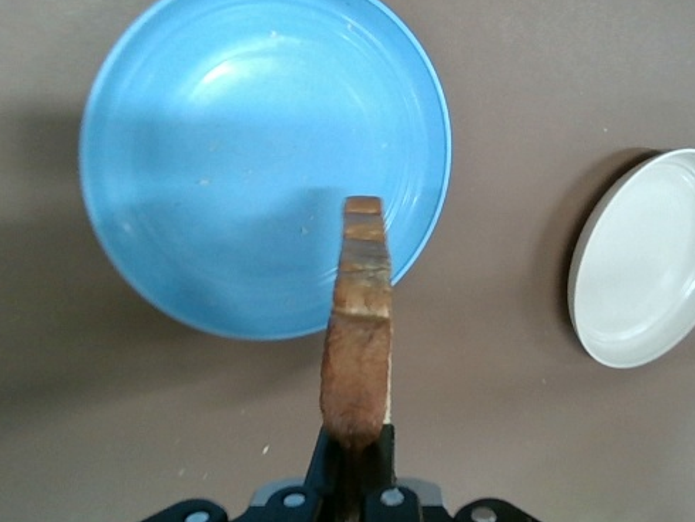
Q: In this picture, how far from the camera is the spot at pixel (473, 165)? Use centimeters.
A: 37.7 cm
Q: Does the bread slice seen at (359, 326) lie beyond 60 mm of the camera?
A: yes
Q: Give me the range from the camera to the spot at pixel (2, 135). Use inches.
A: 10.5 in
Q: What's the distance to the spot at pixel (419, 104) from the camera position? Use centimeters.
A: 33.0 cm
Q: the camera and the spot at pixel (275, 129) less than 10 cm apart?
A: no
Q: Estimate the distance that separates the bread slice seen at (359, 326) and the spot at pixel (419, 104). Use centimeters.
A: 23.0 cm
